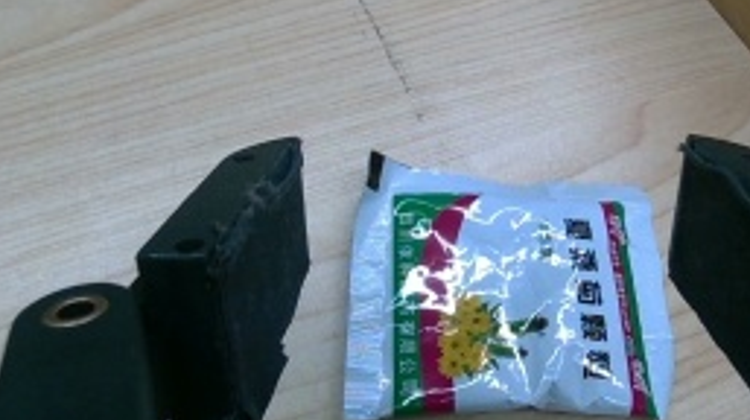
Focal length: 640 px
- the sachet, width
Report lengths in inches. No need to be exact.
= 3
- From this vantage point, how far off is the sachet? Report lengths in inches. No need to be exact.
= 6
